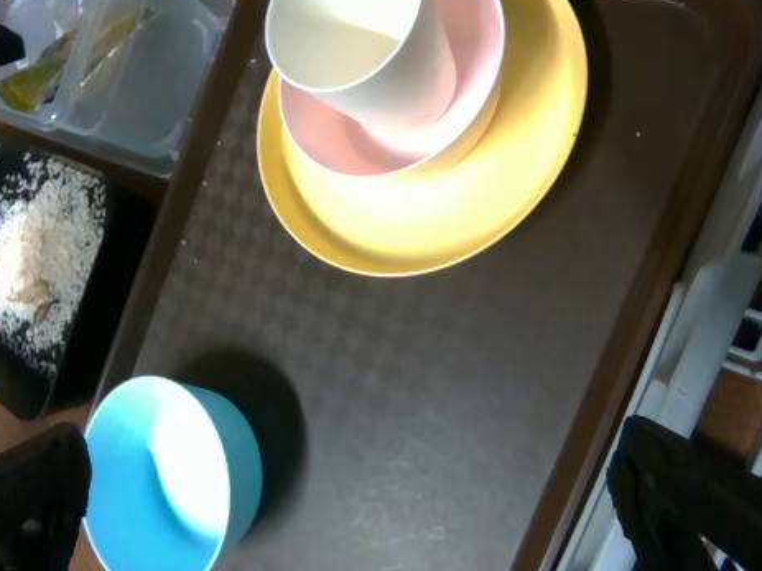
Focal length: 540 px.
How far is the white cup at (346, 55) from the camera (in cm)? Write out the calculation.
True size ≈ 8.1 cm
Endpoints: (270, 55), (451, 55)
Apparent size = 451 − 270 = 181 px
Depth = focal length × true size / apparent size = 540 × 8.1 / 181 = 24.2 cm
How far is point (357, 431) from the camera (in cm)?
29.4
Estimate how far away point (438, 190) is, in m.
0.287
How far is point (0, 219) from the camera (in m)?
0.487
